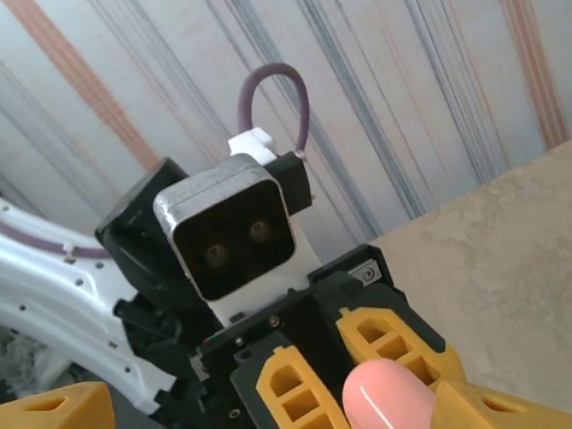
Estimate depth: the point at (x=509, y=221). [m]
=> 0.592 metres
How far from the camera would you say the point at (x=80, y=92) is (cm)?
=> 63.8 centimetres
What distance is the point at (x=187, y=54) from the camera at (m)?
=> 0.625 metres
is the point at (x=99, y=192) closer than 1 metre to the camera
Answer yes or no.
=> yes
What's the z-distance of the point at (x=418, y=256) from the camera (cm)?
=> 63.1 centimetres
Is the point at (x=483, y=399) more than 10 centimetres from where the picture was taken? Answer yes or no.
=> no
